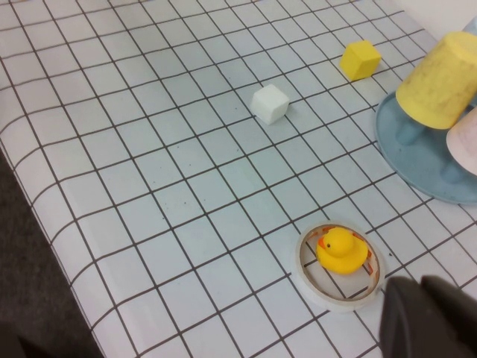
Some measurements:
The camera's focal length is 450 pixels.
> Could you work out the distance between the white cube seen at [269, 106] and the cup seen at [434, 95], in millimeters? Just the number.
167
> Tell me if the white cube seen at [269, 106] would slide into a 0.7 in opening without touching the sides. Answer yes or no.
No.
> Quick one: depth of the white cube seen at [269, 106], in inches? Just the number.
19.7
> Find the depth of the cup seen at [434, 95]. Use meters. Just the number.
0.451
